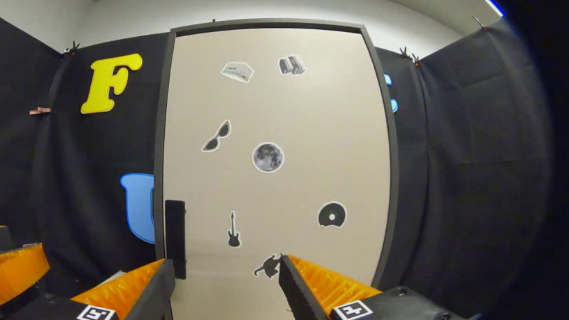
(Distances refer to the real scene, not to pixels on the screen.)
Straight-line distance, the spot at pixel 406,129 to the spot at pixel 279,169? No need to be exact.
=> Approx. 78 cm
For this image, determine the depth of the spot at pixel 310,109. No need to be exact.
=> Approx. 32 cm
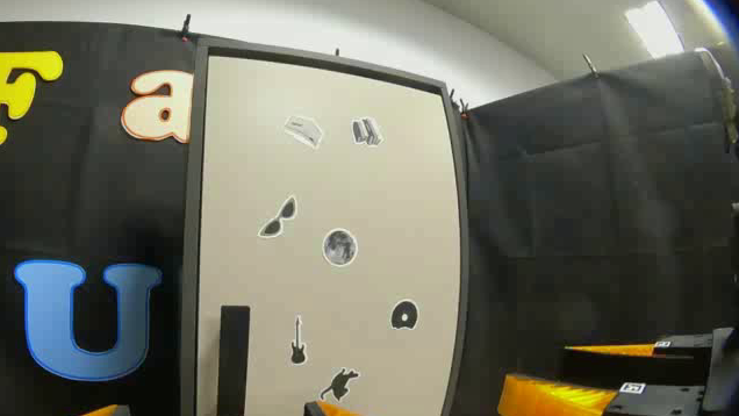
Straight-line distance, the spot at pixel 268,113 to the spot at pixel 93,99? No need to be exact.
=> Approx. 57 cm
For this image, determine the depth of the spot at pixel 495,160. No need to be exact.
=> Approx. 140 cm
